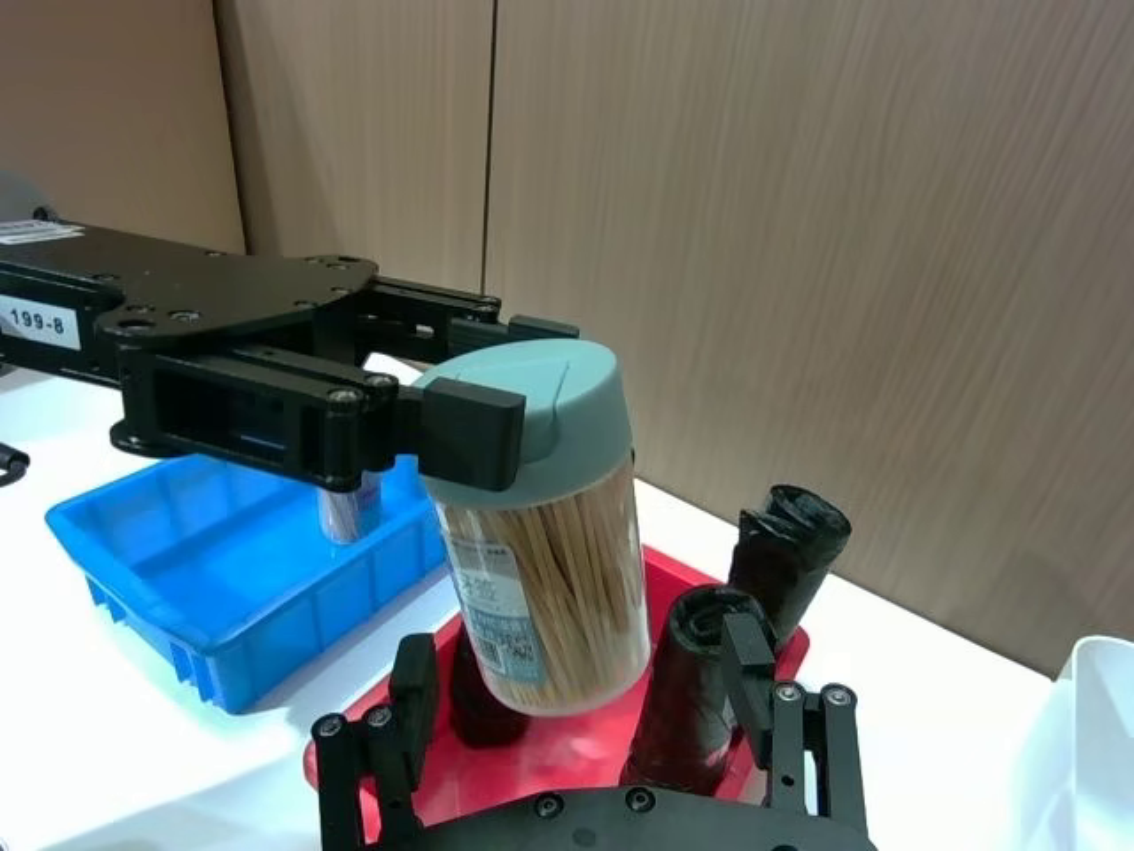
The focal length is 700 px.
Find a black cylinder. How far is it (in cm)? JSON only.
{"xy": [789, 545], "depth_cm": 36.1}
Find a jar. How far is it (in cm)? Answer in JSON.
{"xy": [544, 554], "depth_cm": 15.1}
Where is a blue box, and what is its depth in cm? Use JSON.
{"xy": [202, 550], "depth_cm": 52.1}
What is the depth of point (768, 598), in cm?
37.7
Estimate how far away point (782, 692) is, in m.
0.139
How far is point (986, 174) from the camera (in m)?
0.420
